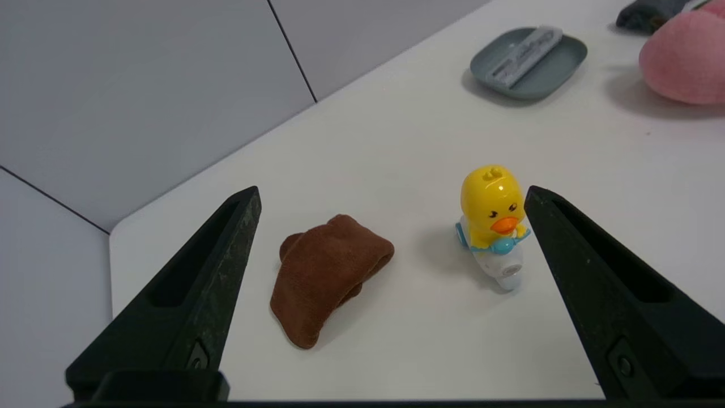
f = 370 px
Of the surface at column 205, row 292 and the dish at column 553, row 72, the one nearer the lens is the surface at column 205, row 292.
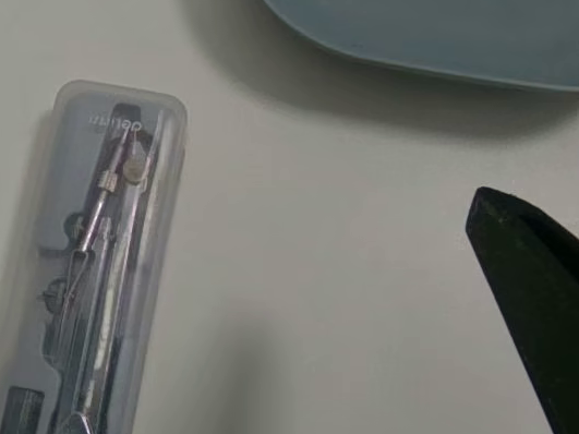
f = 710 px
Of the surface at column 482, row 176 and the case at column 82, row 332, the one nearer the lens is the case at column 82, row 332.
